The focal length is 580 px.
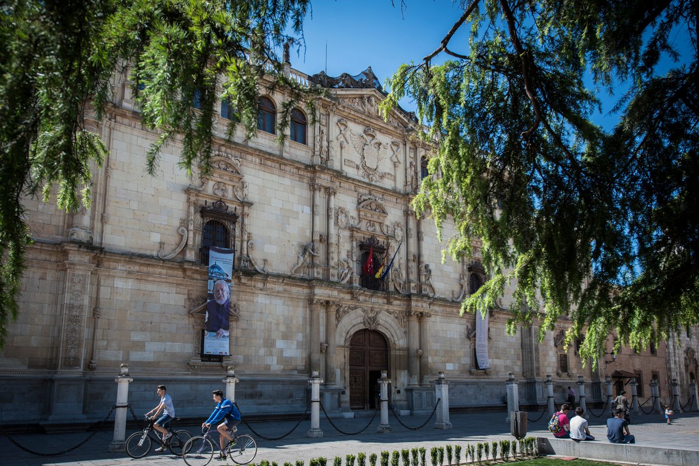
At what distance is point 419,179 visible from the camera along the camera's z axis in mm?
28531

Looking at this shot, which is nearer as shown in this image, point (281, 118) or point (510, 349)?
point (281, 118)

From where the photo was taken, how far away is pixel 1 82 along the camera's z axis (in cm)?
433

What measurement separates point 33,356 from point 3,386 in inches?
40.6

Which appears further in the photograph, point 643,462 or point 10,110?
point 643,462

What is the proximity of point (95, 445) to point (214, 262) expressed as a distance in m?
7.50

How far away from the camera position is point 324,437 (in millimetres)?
16484

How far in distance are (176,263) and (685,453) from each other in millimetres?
15141

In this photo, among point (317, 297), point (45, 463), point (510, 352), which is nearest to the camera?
point (45, 463)

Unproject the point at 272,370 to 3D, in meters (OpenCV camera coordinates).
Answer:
(-2.84, 5.05, 21.25)

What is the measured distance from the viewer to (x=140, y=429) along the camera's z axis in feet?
56.5

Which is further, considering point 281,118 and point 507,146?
point 507,146

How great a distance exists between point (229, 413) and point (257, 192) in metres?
12.0

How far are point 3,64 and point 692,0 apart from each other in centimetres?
801

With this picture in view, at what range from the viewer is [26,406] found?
52.0 ft

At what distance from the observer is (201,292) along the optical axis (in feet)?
65.5

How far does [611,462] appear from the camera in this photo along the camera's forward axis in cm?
1205

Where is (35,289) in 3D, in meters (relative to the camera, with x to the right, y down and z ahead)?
(-9.02, 1.62, 16.59)

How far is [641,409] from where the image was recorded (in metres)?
31.4

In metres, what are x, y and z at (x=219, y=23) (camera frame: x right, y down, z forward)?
(-1.19, -1.93, 5.31)

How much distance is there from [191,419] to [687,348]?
131 ft

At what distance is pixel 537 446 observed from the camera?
13508mm

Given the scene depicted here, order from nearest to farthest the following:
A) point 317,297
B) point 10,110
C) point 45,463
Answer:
point 10,110
point 45,463
point 317,297
